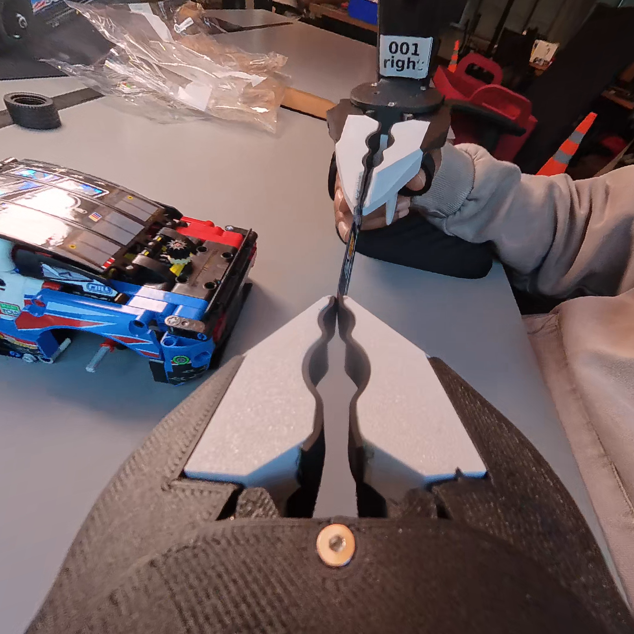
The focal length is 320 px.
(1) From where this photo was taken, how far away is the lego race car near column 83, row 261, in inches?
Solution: Around 6.7 in.
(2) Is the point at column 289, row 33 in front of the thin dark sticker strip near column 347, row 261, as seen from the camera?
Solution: no
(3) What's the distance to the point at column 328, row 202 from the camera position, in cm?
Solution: It's about 40.1 cm away.
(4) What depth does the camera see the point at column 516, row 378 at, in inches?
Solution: Depth: 9.9 in.
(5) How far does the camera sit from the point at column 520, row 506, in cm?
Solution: Looks like 5.5 cm.
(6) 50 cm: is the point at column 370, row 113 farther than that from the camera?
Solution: no
